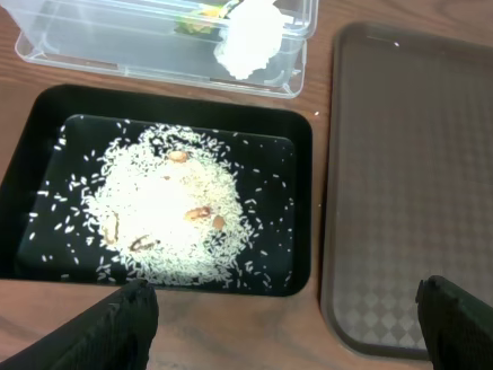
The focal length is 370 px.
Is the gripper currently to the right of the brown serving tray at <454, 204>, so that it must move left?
No.
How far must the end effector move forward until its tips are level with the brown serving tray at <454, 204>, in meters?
0.281 meters.
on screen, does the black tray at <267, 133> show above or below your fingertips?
Above.
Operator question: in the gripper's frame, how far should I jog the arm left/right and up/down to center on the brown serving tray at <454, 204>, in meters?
Right by 0.191 meters, down by 0.146 meters.
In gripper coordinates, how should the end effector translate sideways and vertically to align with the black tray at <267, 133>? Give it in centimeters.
Left by 1.9 centimeters, down by 7.5 centimeters.
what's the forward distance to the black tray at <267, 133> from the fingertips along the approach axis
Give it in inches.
12.4 inches.
